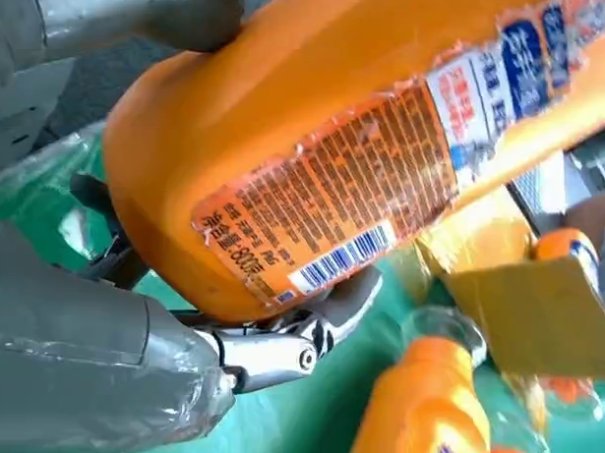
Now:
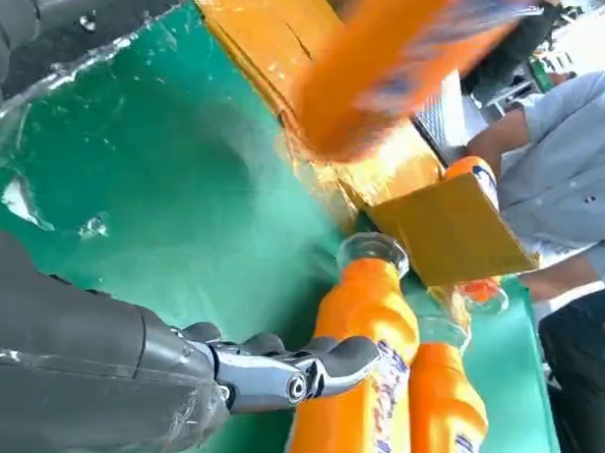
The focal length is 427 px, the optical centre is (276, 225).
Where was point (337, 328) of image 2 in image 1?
[394, 420]
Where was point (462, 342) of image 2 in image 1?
[538, 446]
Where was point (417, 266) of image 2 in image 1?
[494, 349]
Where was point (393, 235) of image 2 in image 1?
[470, 313]
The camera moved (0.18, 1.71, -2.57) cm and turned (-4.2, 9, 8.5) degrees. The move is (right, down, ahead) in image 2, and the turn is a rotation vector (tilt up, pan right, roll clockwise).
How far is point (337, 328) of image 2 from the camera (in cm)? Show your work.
Match in image 1: (394, 420)
Lens distortion: small
With the camera's turn undone = (394, 420) rotated by (4.2, -9, -8.5) degrees = (345, 364)
Parallax in y = 364 − 328 = 36 px
Pixels from centre = 364 − 225 = 139 px
Depth = (focal length × move down − pixels from centre × move ahead) ÷ parallax = (427 × 1.71 − 139 × (-2.57)) ÷ 36 = (730.17 − (-357.23)) ÷ 36 = 1087.4 ÷ 36 = 30.2 cm
